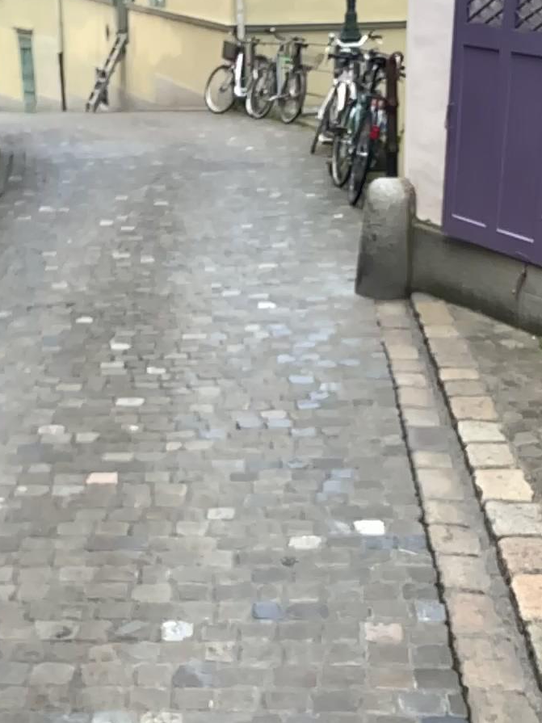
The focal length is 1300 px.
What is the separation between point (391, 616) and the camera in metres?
3.15

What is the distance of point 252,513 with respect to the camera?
374cm

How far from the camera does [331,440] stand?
14.2 ft

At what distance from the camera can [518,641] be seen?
296cm

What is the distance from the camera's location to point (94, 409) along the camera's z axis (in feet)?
15.2

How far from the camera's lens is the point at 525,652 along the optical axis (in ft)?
9.57

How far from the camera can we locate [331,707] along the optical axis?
2.75m

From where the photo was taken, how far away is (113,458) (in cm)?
416
